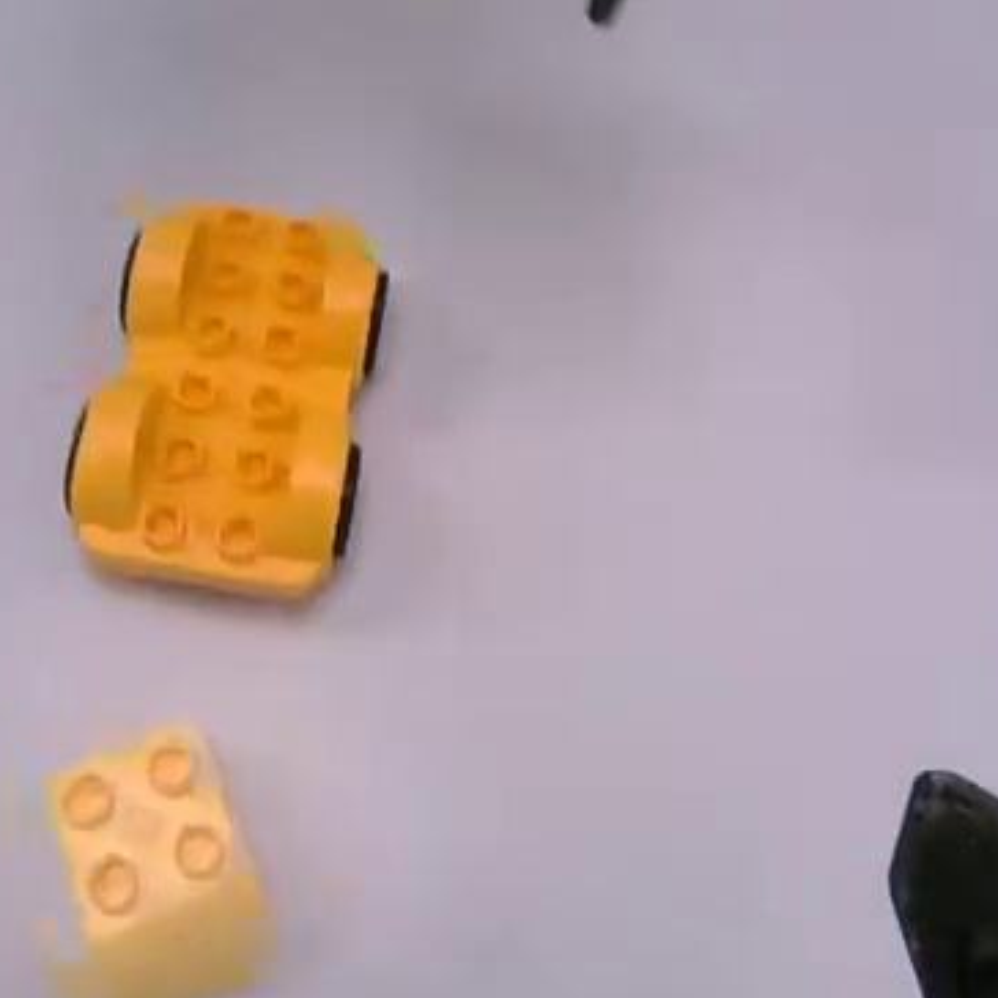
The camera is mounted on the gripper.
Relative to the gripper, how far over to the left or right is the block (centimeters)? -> 3.9 centimetres left
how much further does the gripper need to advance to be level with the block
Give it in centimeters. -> ~7.1 centimetres
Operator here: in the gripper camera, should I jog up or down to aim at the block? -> down
